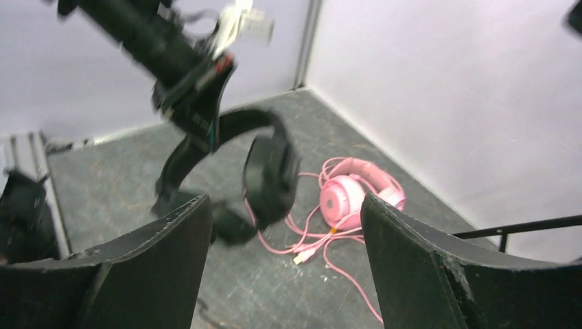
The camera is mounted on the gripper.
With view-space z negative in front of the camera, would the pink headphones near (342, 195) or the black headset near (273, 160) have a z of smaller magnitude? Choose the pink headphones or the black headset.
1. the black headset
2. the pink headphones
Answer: 1. the black headset
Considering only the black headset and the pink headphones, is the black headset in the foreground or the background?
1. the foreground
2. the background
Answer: 1. the foreground
